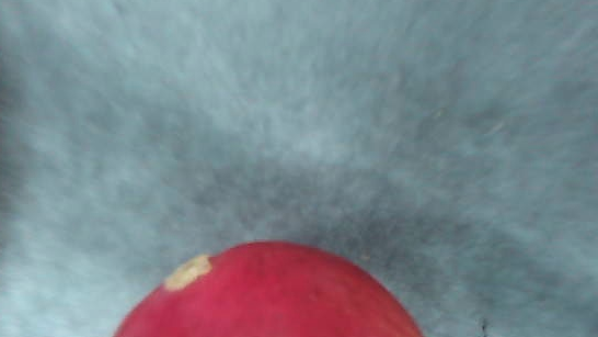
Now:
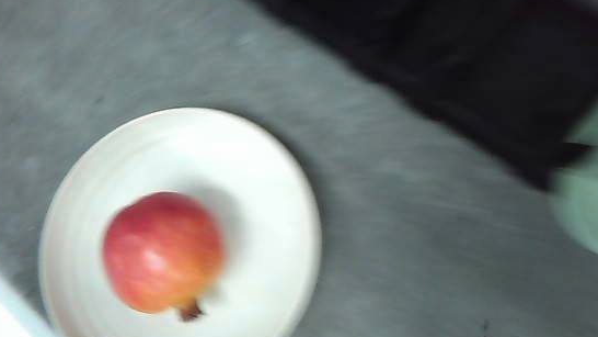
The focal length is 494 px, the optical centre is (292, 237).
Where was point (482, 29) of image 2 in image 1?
out of view
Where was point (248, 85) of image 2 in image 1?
out of view
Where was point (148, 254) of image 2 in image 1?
out of view
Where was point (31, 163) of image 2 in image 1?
out of view
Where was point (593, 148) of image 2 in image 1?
out of view
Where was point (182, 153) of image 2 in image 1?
out of view
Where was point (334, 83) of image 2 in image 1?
out of view
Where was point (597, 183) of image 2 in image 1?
out of view
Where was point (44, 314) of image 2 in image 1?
out of view
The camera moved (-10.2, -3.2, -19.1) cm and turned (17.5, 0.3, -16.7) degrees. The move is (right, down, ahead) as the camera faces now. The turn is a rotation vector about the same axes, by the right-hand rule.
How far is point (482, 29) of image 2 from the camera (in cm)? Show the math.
Match in image 1: out of view, so can't triangulate
Depth by eye: about 33.3 cm
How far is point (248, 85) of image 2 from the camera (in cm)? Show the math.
Match in image 1: out of view, so can't triangulate
Depth by eye: about 37.5 cm
